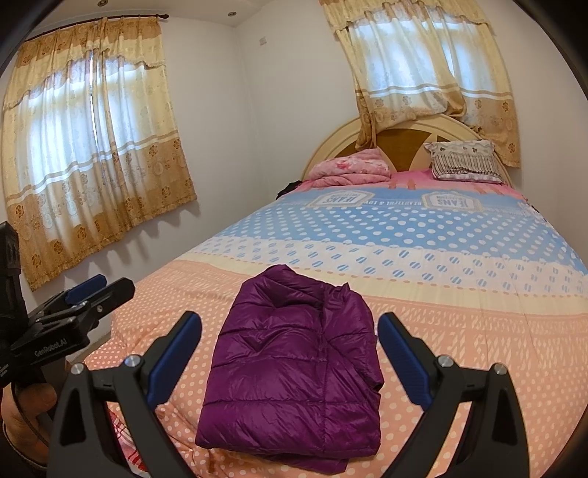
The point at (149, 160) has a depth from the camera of 1388 millimeters.
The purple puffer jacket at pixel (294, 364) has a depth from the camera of 225 millimeters.
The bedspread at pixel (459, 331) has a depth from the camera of 288 millimeters.
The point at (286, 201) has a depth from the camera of 1348 millimeters.
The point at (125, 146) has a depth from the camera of 1218 millimeters.
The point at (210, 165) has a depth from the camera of 1909 millimeters.
